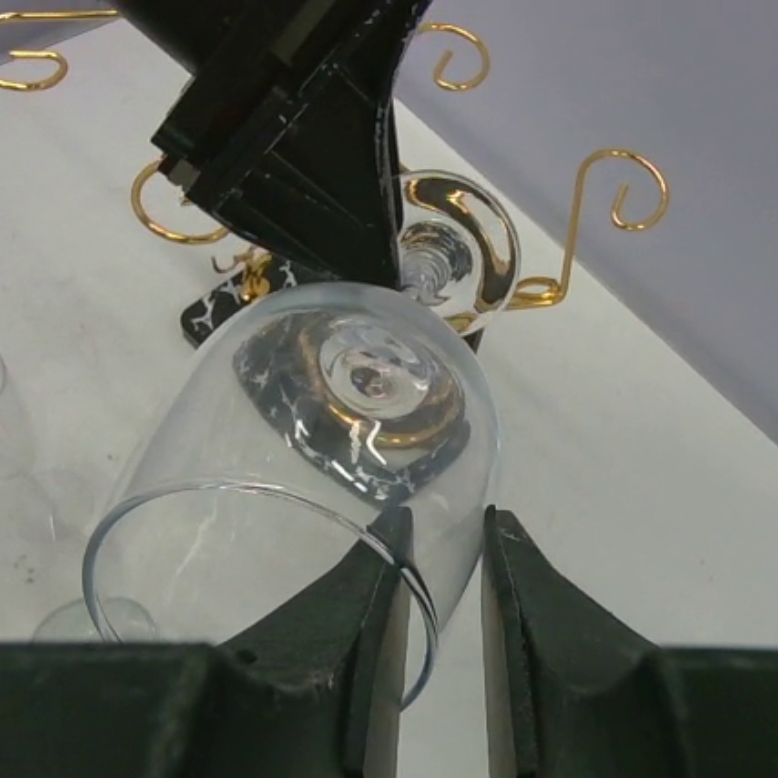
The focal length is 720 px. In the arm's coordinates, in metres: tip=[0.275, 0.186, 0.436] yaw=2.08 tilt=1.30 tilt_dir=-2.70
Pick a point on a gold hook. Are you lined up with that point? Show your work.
Gold hook: pixel (552, 292)
Going straight down, the gripper lands at: (324, 696)
Offset right in the image ≈ 0.090 m
Offset up in the image ≈ 0.181 m
Image right, in the arm's axes = (cos(yaw), sin(yaw)) = (cos(2.08), sin(2.08)) = (-0.487, 0.873)
Image up, in the arm's axes = (-sin(yaw), cos(yaw)) = (-0.873, -0.487)
Move = offset right × image right + offset up × image up = 0.090 × (-0.487, 0.873) + 0.181 × (-0.873, -0.487) = (-0.202, -0.010) m
Target = tip + move = (0.275, 0.186) + (-0.202, -0.010) = (0.073, 0.176) m
Distance to move = √((-0.202)² + (-0.010)²) = 0.202 m
Lined up (within 0.02 m)? 0.202 ≥ 0.02, so no
